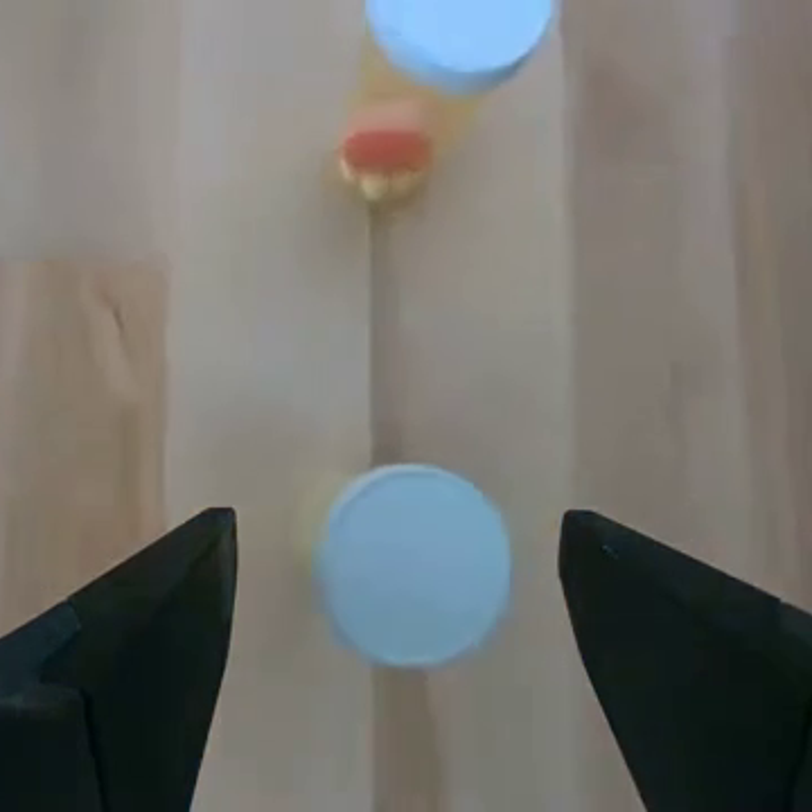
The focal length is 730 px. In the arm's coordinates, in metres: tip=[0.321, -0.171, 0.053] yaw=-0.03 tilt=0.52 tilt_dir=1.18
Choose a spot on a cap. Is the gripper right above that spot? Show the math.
Cap: pixel (411, 551)
Going straight down, the gripper lands at: (403, 540)
Offset right in the picture ≈ -0.004 m
Offset up in the picture ≈ 0.000 m
Picture right, in the arm's axes = (cos(yaw), sin(yaw)) = (cos(-0.03), sin(-0.03)) = (1.000, -0.030)
Picture up, in the arm's axes = (-sin(yaw), cos(yaw)) = (0.030, 1.000)
Move = offset right * picture right + offset up * picture up = -0.004 * (1.000, -0.030) + 0.000 * (0.030, 1.000) = (-0.004, 0.000) m
Goal = tip + move = (0.321, -0.171) + (-0.004, 0.000) = (0.317, -0.171) m
Distance to move = sqrt((-0.004)^2 + 0.000^2) = 0.004 m
Lined up (within 0.02 m)? 0.004 < 0.02, so yes
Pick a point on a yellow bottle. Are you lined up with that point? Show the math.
Yellow bottle: pixel (447, 46)
Going straight down, the gripper lands at: (403, 540)
Offset right in the picture ≈ 0.001 m
Offset up in the picture ≈ 0.067 m
Picture right, in the arm's axes = (cos(yaw), sin(yaw)) = (cos(-0.03), sin(-0.03)) = (1.000, -0.030)
Picture up, in the arm's axes = (-sin(yaw), cos(yaw)) = (0.030, 1.000)
Move = offset right * picture right + offset up * picture up = 0.001 * (1.000, -0.030) + 0.067 * (0.030, 1.000) = (0.003, 0.067) m
Goal = tip + move = (0.321, -0.171) + (0.003, 0.067) = (0.324, -0.104) m
Distance to move = sqrt(0.003^2 + 0.067^2) = 0.067 m
Lined up (within 0.02 m)? 0.067 >= 0.02, so no
